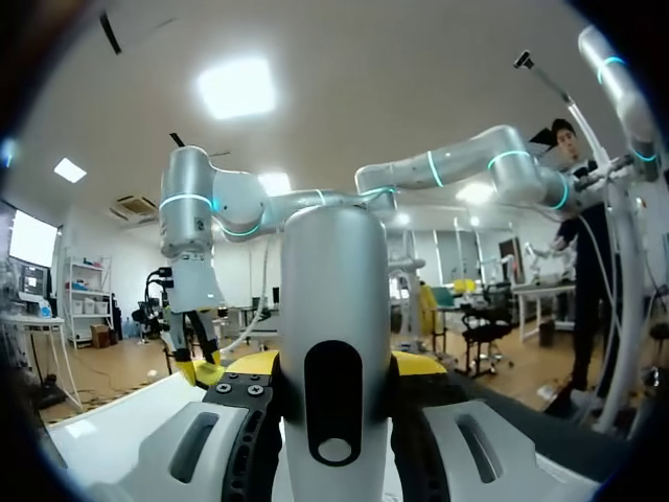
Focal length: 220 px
the eraser seen at 206,370 camera range: 0.3 m
the eraser seen at 206,370 to the surface at 450,195 straight line: 4.5 m
less depth (the surface at 226,135 vs the probe seen at 335,303): The probe seen at 335,303
the surface at 475,374 distance from viewpoint: 1.8 m
